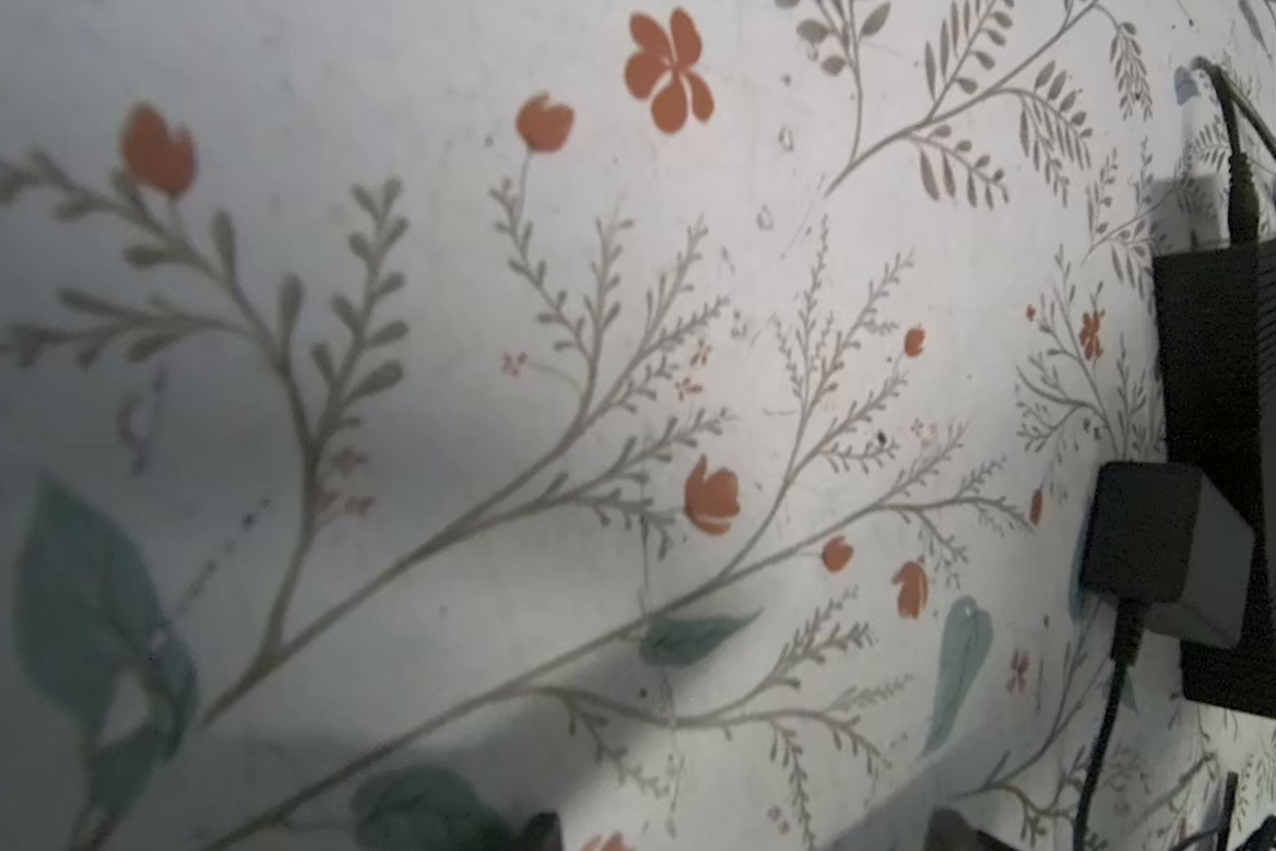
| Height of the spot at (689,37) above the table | 0.0 centimetres |
